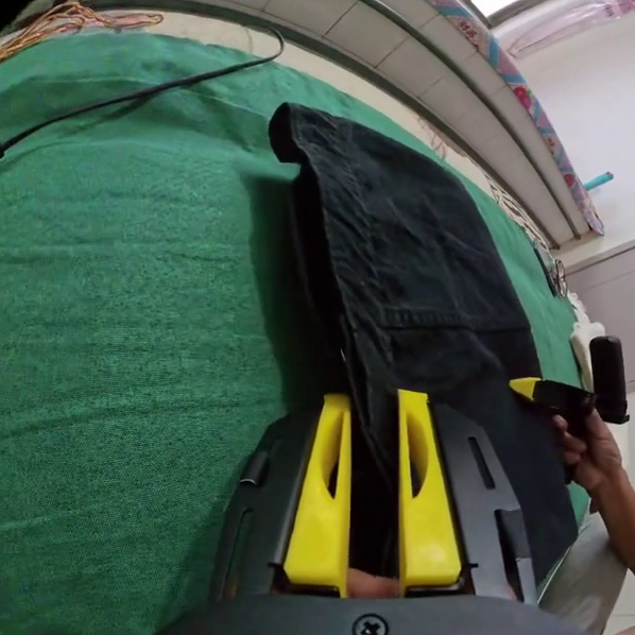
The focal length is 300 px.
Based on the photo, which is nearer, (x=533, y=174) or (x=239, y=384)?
(x=239, y=384)

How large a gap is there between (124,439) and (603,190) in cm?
331.6

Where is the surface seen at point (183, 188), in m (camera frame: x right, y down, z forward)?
(-0.096, -0.095, 0.202)

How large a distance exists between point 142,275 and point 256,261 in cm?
7.3

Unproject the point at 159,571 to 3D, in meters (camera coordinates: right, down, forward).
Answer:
(-0.082, 0.107, 0.096)

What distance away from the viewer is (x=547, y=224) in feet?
6.191

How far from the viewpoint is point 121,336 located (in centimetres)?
14.1

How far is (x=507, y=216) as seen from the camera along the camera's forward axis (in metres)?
0.668

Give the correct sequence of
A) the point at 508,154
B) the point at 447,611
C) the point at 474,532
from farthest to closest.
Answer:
the point at 508,154, the point at 474,532, the point at 447,611

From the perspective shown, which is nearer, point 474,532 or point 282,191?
point 474,532

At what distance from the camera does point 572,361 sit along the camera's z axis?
0.653 metres

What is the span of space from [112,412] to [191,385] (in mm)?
43

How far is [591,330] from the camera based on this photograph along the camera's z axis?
0.718 m

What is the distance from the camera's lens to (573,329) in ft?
2.426

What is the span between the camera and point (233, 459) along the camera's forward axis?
0.461 feet

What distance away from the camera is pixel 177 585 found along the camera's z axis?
9.5 cm

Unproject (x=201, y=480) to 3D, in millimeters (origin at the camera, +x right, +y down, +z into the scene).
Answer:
(-61, 75, 128)

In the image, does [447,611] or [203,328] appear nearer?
[447,611]

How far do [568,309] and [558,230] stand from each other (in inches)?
66.69

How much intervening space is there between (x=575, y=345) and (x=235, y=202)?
3.158 ft

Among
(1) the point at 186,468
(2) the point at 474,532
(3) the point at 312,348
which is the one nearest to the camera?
(2) the point at 474,532

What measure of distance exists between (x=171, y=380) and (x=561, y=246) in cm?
309.9

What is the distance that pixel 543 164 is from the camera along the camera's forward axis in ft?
4.360
